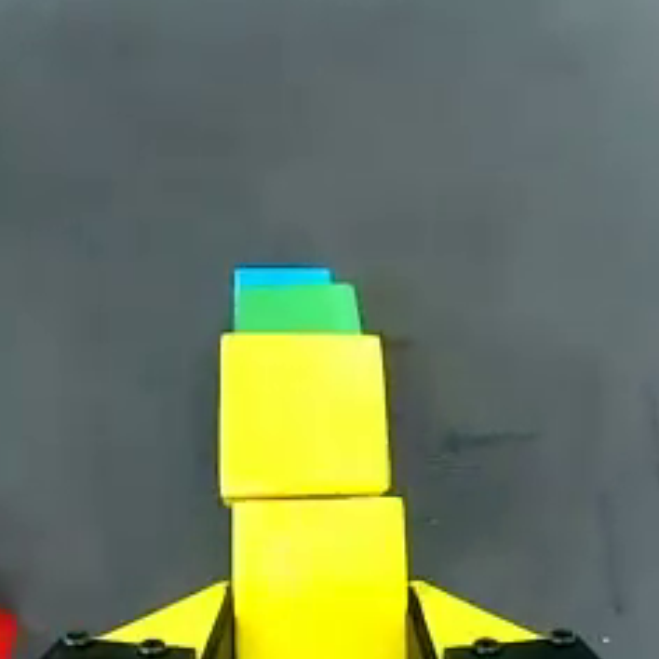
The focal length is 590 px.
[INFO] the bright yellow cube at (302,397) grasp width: 1.1 in
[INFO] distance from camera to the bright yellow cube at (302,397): 4.2 in
